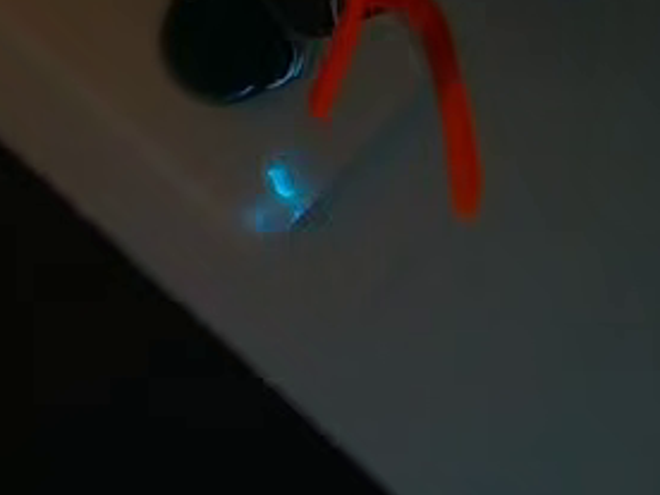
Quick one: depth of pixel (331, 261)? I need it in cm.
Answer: 15.7 cm
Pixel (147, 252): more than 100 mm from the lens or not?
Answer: Yes
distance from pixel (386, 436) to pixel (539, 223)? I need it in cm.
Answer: 4.6 cm
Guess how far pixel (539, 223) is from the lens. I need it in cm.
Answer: 15.0 cm
